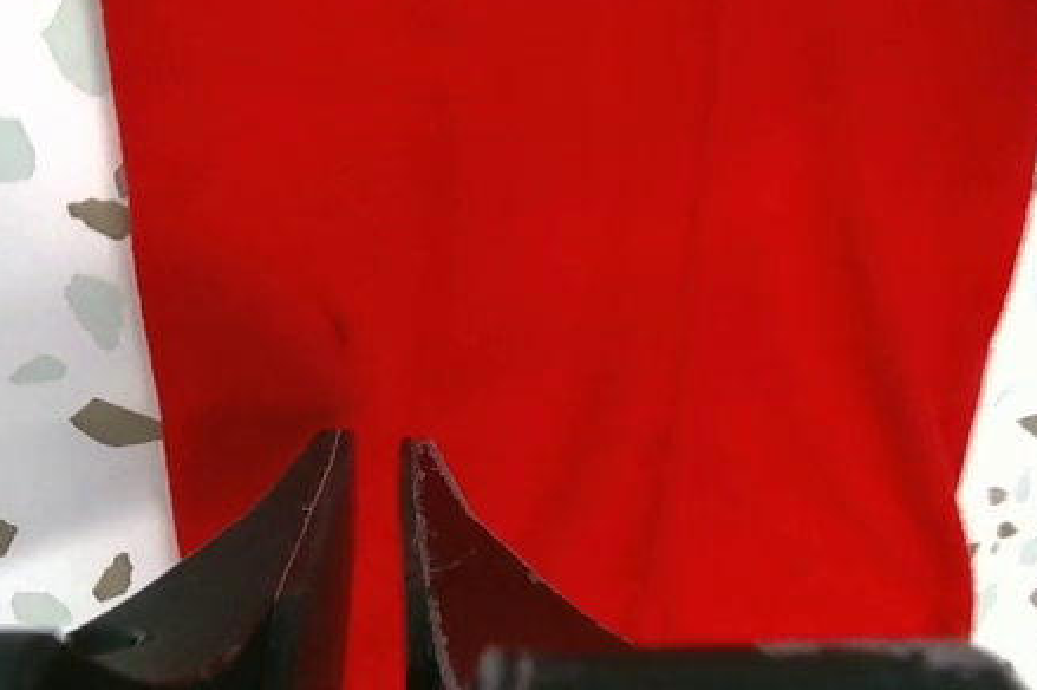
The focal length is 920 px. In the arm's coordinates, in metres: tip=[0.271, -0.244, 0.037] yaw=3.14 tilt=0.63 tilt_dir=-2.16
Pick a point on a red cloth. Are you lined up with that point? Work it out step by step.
Red cloth: at (582, 79)
Going straight down, the gripper lands at: (327, 390)
Error right in the image ≈ 0.049 m
Error up in the image ≈ 0.055 m
Image right, in the arm's axes = (cos(yaw), sin(yaw)) = (cos(3.14), sin(3.14)) = (-1.000, 0.002)
Image up, in the arm's axes = (-sin(yaw), cos(yaw)) = (-0.002, -1.000)
Move = error right × image right + error up × image up = 0.049 × (-1.000, 0.002) + 0.055 × (-0.002, -1.000) = (-0.049, -0.055) m
New position = tip + move = (0.271, -0.244) + (-0.049, -0.055) = (0.222, -0.299) m
Length of the move = √((-0.049)² + (-0.055)²) = 0.074 m
Lined up (within 0.02 m)? 0.074 ≥ 0.02, so no
